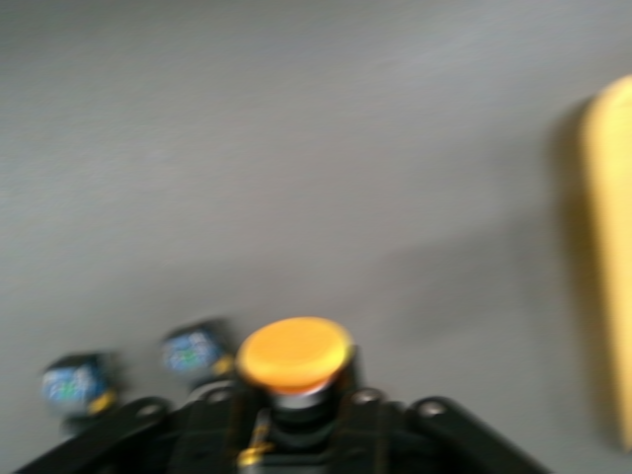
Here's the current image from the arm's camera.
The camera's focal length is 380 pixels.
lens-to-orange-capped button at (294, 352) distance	13.4 centimeters
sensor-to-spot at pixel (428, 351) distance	33.0 centimeters
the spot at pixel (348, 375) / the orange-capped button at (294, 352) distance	2.0 centimeters
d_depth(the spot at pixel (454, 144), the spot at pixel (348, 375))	15.7 centimeters
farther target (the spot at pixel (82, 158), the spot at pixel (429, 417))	The spot at pixel (82, 158)
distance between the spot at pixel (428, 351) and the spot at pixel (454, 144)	17.4 centimeters
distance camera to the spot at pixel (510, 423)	34.9 centimeters
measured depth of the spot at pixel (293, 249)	30.5 centimeters
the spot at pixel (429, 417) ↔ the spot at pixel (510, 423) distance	30.9 centimeters
